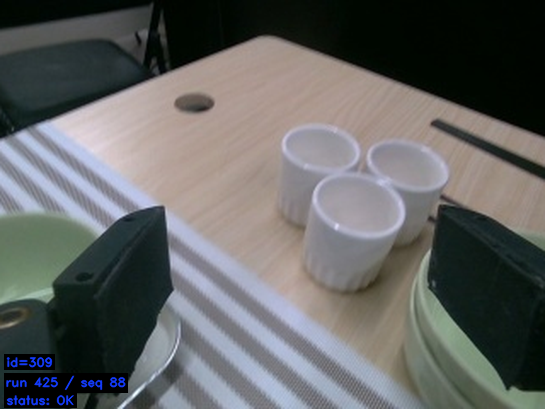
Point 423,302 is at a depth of 18.7 centimeters.
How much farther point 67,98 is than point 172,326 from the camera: 62.4 centimeters.
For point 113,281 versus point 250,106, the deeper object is point 250,106.
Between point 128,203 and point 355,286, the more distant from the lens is point 128,203.
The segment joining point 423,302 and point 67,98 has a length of 93.1 centimeters.
